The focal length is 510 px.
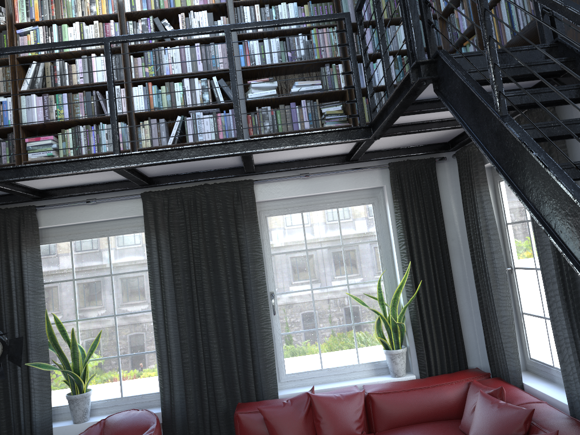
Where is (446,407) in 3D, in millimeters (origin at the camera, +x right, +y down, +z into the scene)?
(1154, 1405, 3803)

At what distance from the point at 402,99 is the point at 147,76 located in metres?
2.38

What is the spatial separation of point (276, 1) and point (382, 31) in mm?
1632

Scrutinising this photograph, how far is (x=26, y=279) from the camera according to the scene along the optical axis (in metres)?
4.14

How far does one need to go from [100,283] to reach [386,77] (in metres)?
2.96

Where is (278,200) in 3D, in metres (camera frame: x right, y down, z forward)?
(-0.11, -0.15, 4.46)

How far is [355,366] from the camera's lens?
436 centimetres

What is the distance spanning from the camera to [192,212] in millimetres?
4196

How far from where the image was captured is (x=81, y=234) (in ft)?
14.3

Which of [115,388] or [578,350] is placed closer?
[578,350]

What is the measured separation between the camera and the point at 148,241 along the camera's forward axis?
13.7ft

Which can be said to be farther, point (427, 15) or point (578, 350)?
point (578, 350)

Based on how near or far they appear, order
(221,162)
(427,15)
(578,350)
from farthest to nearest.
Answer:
(221,162), (578,350), (427,15)

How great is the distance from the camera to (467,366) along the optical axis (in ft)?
13.8

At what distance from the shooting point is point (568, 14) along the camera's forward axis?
1315mm

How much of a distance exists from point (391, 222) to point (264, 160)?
1213 mm

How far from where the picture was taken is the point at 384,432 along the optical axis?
375cm

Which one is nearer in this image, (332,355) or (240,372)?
(240,372)

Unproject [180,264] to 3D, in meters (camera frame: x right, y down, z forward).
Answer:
(-0.90, 0.39, 4.16)

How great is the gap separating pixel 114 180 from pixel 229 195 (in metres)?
0.96

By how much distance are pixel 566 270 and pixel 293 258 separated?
2.23 m

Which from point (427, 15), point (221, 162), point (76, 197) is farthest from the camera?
point (76, 197)

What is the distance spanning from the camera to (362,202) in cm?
448
